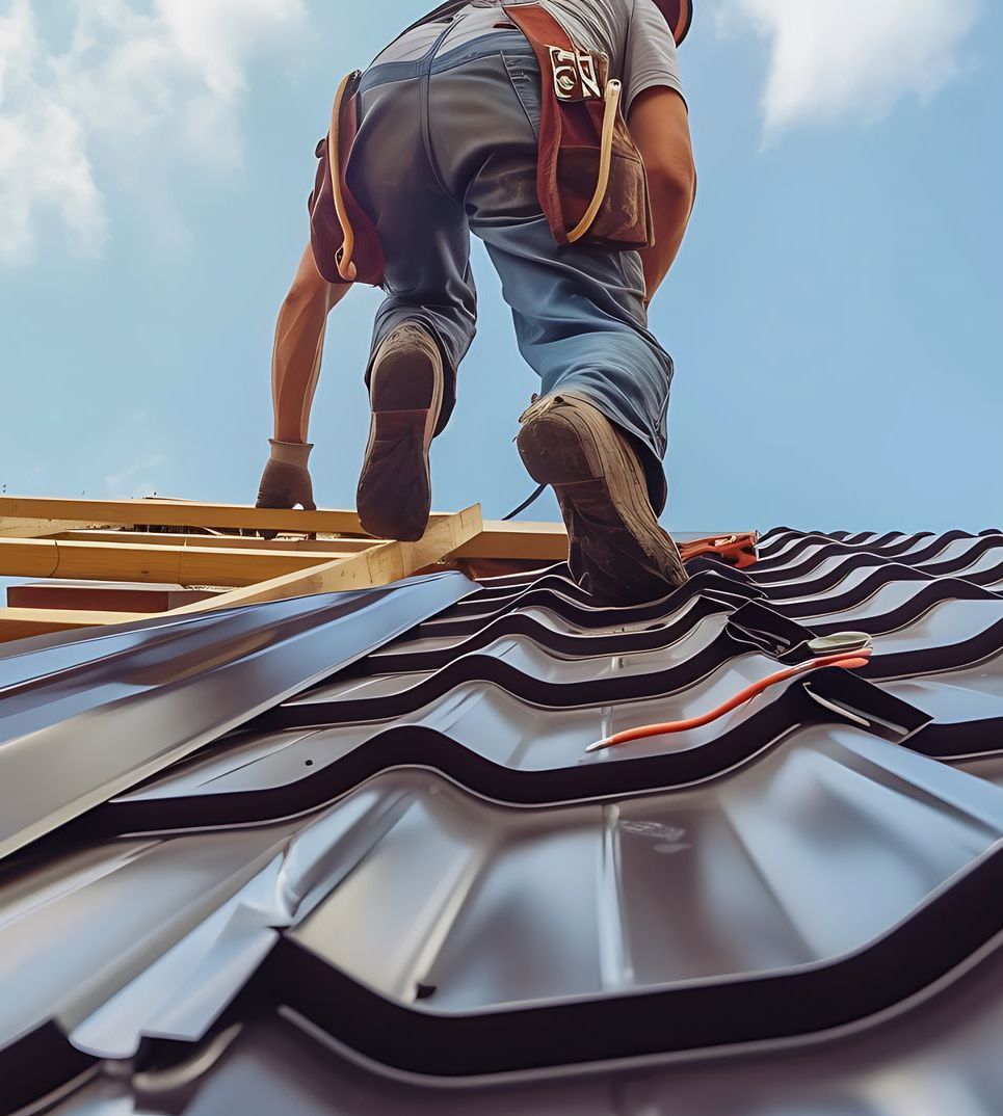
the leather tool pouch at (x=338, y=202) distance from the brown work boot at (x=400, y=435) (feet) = 1.0
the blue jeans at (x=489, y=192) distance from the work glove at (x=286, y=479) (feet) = 3.0
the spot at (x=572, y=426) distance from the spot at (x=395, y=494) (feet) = 1.5
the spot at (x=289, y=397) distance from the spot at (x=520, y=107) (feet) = 3.1
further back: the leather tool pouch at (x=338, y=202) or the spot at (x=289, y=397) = spot at (x=289, y=397)
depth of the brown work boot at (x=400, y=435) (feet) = 4.9
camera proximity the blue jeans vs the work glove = blue jeans
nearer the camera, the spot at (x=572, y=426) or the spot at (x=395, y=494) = spot at (x=572, y=426)
